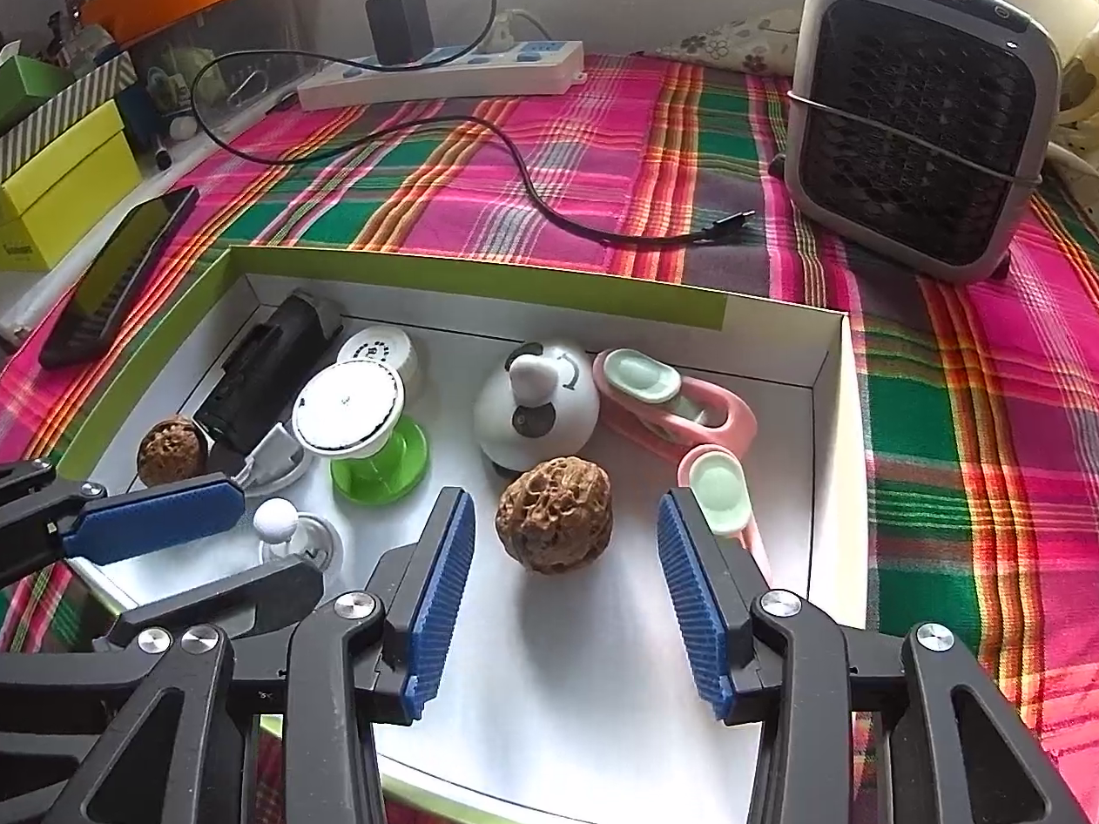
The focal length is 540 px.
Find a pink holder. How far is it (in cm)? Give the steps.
Position in the image: (650, 426)
Opposite edges: (599, 394), (753, 439)
Apparent span = sqrt((753 - 599)^2 + (439 - 394)^2) = 160 px
Actual span ≈ 4.4 cm
Distance = focal length * actual span / apparent span = 540 * 4.4 / 160 = 14.8 cm
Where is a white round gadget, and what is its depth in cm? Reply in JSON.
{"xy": [349, 406], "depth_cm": 13.8}
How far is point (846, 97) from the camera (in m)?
0.177
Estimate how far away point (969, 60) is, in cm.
13.0
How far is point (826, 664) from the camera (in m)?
0.061
